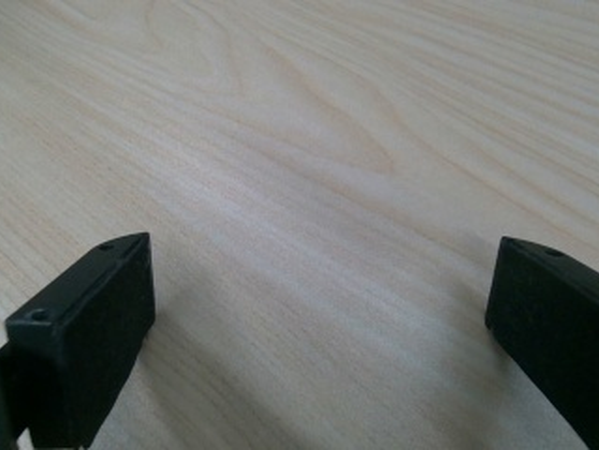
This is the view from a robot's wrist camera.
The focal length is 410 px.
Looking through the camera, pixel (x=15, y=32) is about 14.9 centimetres away.
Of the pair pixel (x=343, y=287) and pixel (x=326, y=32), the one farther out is pixel (x=326, y=32).
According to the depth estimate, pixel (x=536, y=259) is 7.9 centimetres from the camera.
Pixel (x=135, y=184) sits 11.8 centimetres from the camera.
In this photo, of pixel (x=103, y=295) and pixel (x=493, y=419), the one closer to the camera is pixel (x=103, y=295).
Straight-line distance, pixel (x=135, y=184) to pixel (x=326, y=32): 9.1 centimetres.
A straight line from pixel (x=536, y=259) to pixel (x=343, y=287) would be 4.4 centimetres long.
